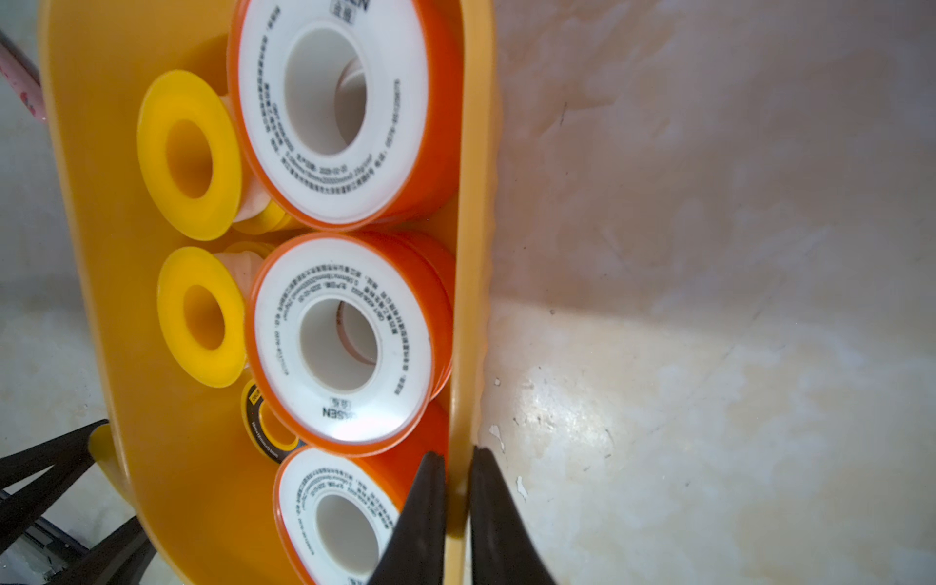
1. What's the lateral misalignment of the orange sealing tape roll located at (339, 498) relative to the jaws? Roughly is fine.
It's 2 in left.
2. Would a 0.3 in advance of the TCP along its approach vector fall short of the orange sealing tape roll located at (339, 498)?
Yep
